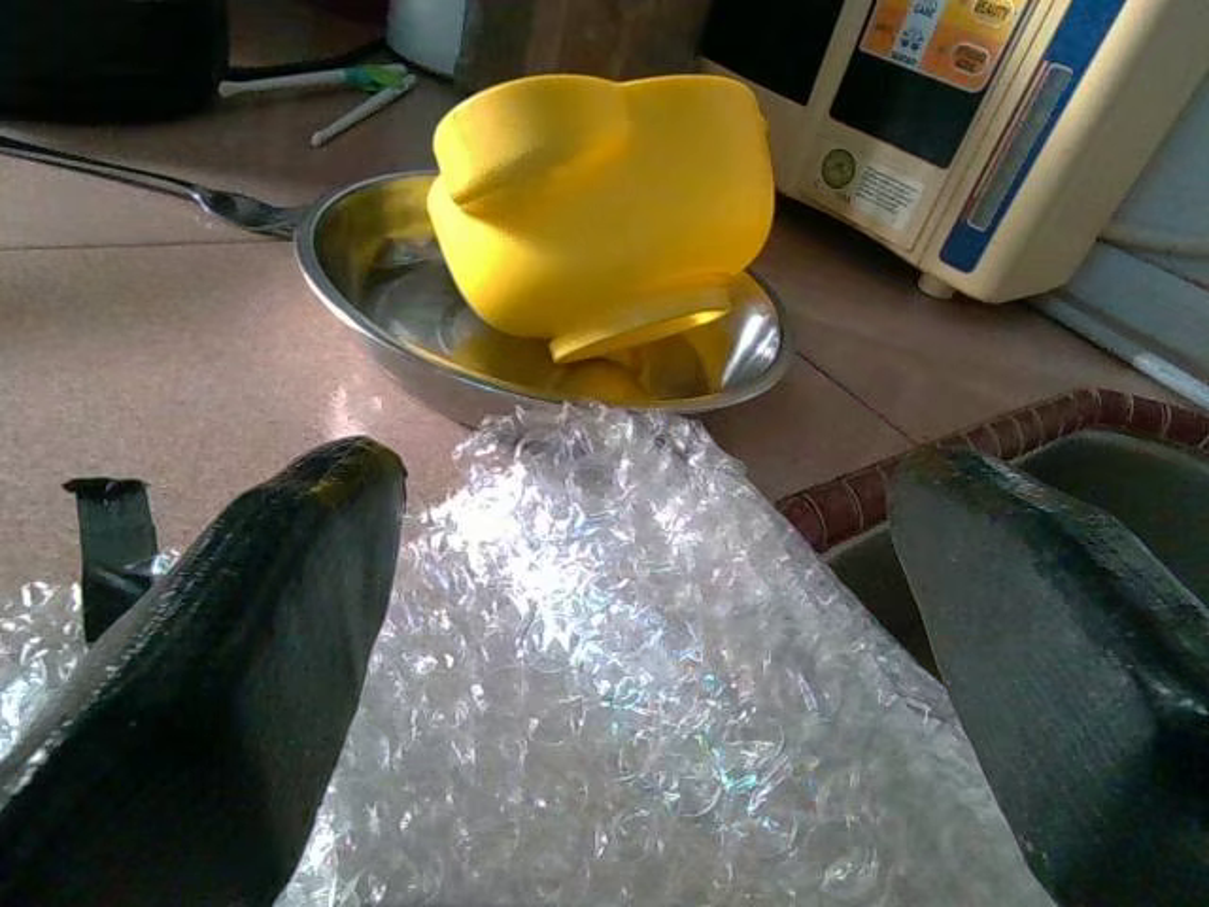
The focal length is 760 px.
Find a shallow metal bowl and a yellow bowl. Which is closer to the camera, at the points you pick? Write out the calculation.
Shallow metal bowl: pixel (371, 263), depth ≈ 25.6 cm
Yellow bowl: pixel (597, 206), depth ≈ 20.0 cm
Compare the depths: 20.0 < 25.6
Answer: yellow bowl
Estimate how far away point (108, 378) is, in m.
0.205
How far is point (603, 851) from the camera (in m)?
0.107
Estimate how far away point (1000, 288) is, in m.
0.344
